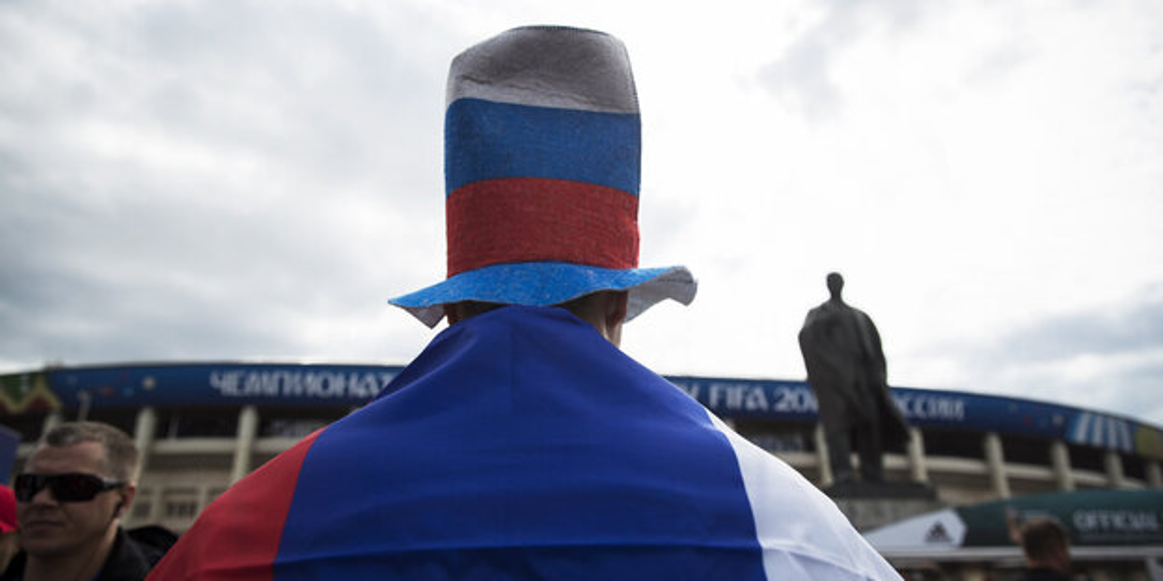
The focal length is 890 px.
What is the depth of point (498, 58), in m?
0.99
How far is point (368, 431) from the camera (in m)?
0.82
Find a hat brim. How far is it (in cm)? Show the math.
Position in the image: (548, 285)
Opposite edges: (388, 300), (694, 282)
Size in pixels = √((694 - 388)² + (300 - 282)²) = 307 px
Physical size ≈ 31.5 cm
Distance from the camera = focal length · physical size / size in pixels = 890 · 31.5 / 307 = 91.3 cm
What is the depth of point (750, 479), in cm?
80.9
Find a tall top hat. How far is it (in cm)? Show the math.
Position in the image: (543, 175)
Opposite edges: (543, 27), (543, 302)
Size in pixels = 302 - 27 = 275 px
Physical size ≈ 29.9 cm
Distance from the camera = focal length · physical size / size in pixels = 890 · 29.9 / 275 = 96.8 cm
